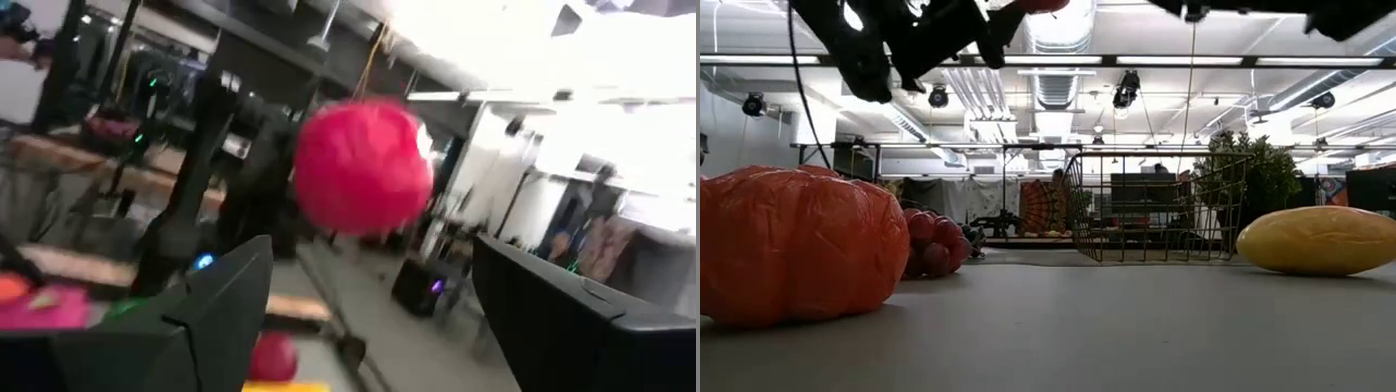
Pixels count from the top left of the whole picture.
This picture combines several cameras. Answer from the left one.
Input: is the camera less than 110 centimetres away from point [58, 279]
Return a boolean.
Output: True
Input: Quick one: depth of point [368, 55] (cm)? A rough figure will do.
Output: 457 centimetres
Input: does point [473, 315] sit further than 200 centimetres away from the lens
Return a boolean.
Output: True
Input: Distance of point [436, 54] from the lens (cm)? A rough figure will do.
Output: 397 centimetres
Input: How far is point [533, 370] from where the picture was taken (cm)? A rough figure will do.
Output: 8 centimetres
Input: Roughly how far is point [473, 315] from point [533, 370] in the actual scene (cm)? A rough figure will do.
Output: 395 centimetres
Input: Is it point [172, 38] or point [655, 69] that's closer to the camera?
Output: Point [655, 69]
